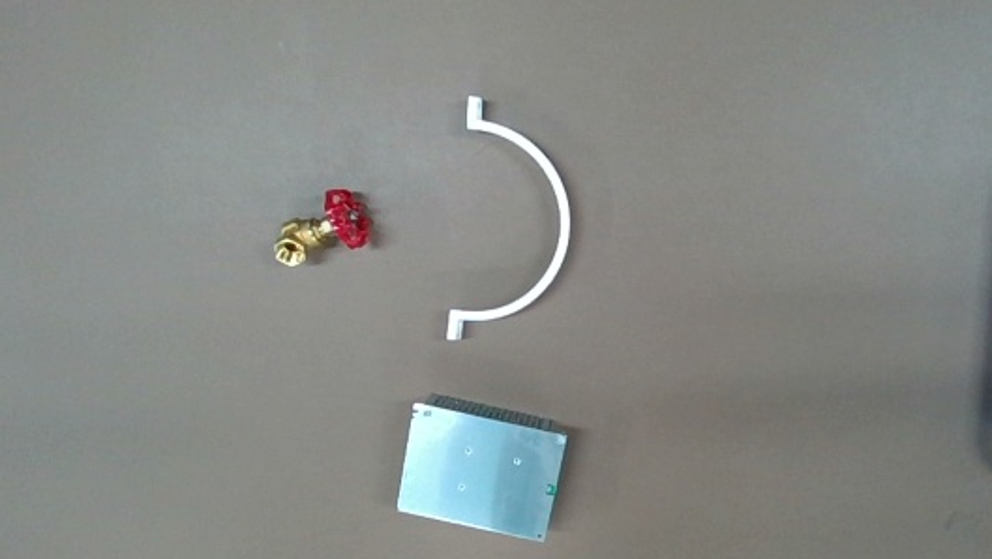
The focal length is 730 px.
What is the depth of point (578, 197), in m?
0.604
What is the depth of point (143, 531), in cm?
67.7
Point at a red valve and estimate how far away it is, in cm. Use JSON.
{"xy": [347, 216], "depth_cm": 57.9}
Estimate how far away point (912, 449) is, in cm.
62.2
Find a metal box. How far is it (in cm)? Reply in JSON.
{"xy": [482, 464], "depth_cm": 61.1}
